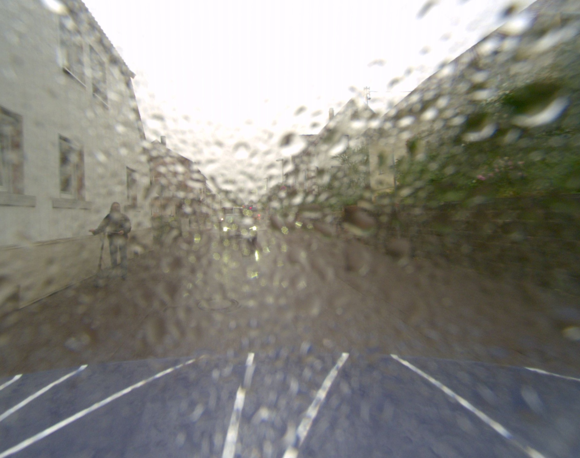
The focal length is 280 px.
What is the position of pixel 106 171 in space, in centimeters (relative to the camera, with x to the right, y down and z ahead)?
(-499, -156, 682)

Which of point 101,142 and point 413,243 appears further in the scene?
point 413,243

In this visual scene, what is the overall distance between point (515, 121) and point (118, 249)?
9.19 m

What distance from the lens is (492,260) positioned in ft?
19.2

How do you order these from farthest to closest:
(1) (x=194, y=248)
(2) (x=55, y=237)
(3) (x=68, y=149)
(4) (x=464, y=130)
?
(1) (x=194, y=248)
(4) (x=464, y=130)
(3) (x=68, y=149)
(2) (x=55, y=237)

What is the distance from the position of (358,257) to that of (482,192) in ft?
11.4

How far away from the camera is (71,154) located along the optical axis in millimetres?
5342

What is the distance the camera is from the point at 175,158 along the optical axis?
115 ft

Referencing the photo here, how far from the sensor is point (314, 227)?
66.2 ft

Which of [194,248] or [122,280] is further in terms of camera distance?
[194,248]

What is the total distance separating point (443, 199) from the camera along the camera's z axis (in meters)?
7.96

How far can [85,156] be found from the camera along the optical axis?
589cm

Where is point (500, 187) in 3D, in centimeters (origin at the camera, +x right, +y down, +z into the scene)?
(438, -91, 661)

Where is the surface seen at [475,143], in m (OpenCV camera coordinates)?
(4.44, -2.12, 7.44)

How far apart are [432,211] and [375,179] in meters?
13.0

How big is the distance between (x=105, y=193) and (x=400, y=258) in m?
8.06

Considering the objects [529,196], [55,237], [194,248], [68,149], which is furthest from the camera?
[194,248]

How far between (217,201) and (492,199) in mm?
71539

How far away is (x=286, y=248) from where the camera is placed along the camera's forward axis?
11.6m

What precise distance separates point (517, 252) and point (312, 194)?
20.8 metres

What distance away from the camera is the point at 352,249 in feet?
34.9

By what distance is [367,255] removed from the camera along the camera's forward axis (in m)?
9.22

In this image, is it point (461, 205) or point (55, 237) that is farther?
point (461, 205)
